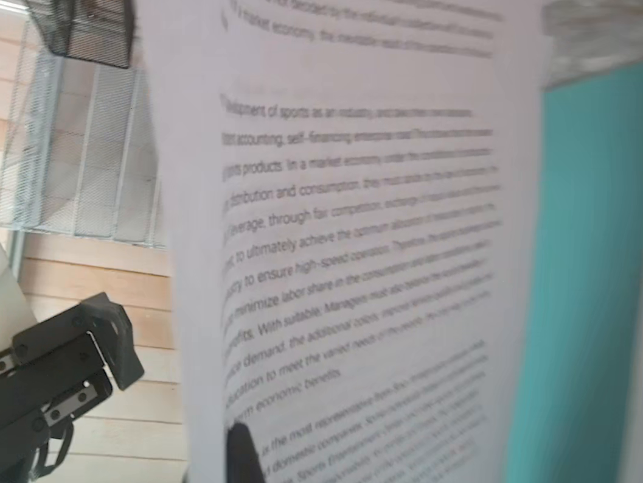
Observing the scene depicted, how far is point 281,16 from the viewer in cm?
9.9

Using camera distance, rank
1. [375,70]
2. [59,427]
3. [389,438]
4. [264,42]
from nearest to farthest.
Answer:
[264,42], [375,70], [389,438], [59,427]

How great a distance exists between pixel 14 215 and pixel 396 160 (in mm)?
726

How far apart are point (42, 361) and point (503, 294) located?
0.27 metres

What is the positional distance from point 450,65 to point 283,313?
9.8 centimetres

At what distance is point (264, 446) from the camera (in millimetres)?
107

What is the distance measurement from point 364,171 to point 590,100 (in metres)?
0.17

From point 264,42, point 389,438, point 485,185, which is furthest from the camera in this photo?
point 485,185

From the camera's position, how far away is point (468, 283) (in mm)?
173

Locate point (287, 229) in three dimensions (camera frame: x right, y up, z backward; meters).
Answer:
(-0.010, 0.003, -0.108)

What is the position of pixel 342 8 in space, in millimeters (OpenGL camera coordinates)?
(5, 59, -113)

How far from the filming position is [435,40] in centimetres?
14.2

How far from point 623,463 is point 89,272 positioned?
0.77 meters

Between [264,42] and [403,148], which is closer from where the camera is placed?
[264,42]

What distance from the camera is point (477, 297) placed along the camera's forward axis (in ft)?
0.59

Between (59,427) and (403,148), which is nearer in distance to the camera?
(403,148)

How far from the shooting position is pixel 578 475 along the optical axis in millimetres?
224

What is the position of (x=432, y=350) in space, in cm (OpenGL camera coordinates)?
(3.6, -3.6, -16.2)

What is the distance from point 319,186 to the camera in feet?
0.38

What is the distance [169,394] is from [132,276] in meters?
0.24

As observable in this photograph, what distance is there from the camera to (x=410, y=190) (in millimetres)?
142

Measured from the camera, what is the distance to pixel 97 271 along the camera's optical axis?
73.5 centimetres

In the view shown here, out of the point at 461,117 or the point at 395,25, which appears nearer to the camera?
the point at 395,25
